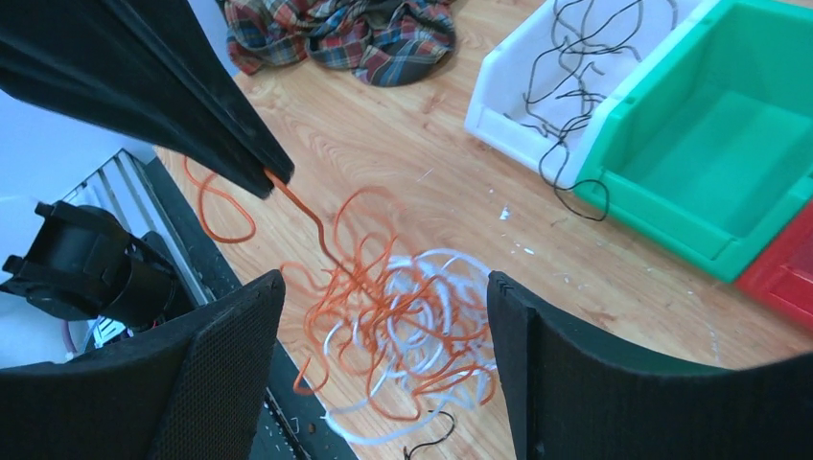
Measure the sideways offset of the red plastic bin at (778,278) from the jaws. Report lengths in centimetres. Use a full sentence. Centering the tool tip on the red plastic bin at (778,278) calls for a sideways translation of 22.8 cm to the right.
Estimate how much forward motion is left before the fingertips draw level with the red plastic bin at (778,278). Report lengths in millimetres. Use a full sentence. Looking down the gripper's axis, the fingertips are behind the red plastic bin at (778,278) by 53 mm.
